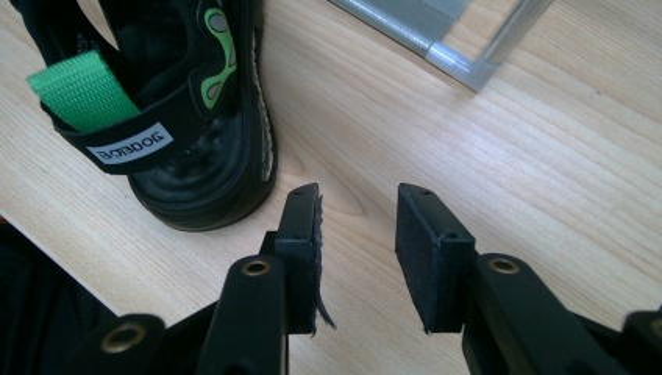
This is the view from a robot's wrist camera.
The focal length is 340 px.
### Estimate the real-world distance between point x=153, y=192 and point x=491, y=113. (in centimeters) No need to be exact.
Approximately 18 cm.

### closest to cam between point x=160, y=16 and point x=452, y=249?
Point x=452, y=249.

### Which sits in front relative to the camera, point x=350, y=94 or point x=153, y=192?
Point x=153, y=192.

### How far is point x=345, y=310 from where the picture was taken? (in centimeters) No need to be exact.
Approximately 17 cm.

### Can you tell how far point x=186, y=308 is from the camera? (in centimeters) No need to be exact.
Approximately 17 cm.

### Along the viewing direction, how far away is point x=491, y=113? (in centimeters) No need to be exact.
Approximately 18 cm.

